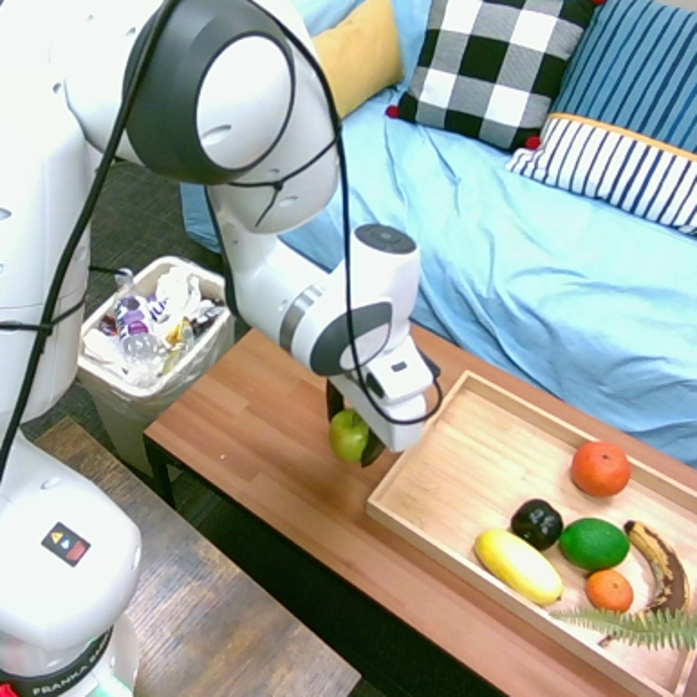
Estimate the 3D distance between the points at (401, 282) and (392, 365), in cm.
11.0
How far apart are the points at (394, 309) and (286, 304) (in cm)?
11.4
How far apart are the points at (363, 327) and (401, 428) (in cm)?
17.3
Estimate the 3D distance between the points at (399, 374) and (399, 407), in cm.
3.8
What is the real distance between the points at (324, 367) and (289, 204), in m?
0.23
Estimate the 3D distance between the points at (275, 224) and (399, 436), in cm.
36.9
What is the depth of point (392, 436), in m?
0.83
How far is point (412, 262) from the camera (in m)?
0.75
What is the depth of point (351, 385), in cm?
89.6
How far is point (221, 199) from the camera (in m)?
0.62
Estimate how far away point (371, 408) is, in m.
0.86
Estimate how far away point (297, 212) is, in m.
0.54
